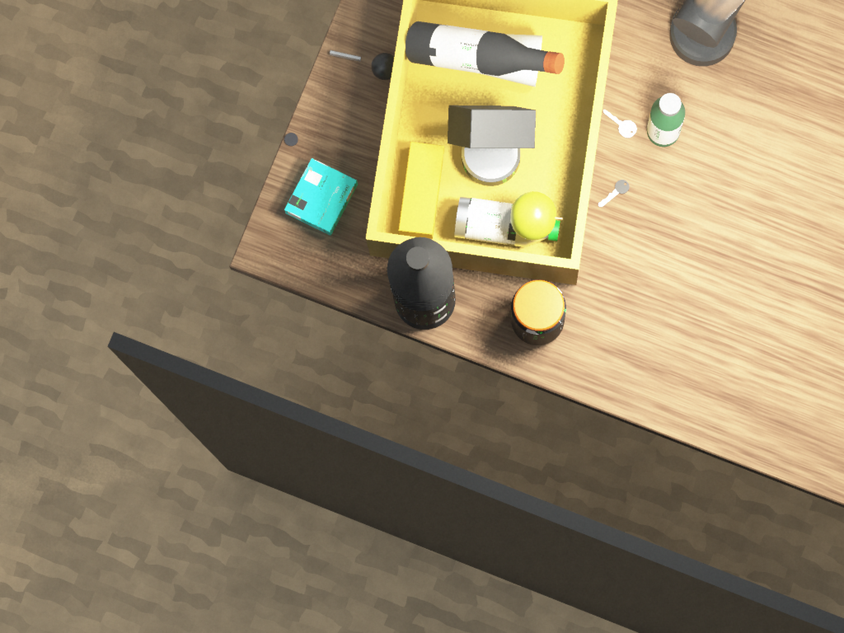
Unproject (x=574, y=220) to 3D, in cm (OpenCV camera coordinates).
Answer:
(22.0, -13.8, 365.0)

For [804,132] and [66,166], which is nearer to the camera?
[804,132]

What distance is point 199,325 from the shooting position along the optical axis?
4510 mm

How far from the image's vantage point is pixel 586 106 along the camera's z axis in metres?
3.68

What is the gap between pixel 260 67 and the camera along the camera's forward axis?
4587 mm

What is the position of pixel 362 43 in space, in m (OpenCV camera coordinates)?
(-0.087, -0.400, 3.709)

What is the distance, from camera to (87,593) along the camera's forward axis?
443.5cm

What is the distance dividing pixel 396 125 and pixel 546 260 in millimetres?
309

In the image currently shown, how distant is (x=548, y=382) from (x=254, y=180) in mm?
1107

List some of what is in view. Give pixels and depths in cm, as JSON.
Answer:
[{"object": "bottle", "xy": [422, 283], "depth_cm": 337.4}, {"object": "ball", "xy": [382, 66], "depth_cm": 366.1}]

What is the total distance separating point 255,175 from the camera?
4553 millimetres

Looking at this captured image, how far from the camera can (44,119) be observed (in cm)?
458.4

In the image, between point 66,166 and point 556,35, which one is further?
point 66,166

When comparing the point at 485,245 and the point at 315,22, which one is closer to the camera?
the point at 485,245

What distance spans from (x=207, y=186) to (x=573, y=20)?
106.8 cm

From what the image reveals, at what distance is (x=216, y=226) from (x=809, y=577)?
1218mm

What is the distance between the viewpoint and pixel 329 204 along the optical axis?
11.949 ft

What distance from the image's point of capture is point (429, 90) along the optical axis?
3.69 meters
